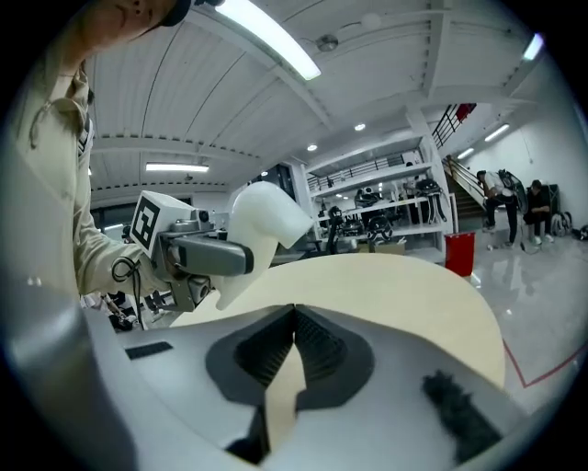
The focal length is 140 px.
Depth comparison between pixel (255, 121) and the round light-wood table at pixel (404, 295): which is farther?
pixel (255, 121)

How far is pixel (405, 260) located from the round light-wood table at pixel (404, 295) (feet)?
0.8 ft

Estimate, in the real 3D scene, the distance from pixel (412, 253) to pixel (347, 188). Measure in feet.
4.8 ft

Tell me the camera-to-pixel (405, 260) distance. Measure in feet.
1.6 ft

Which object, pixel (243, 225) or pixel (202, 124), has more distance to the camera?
pixel (202, 124)

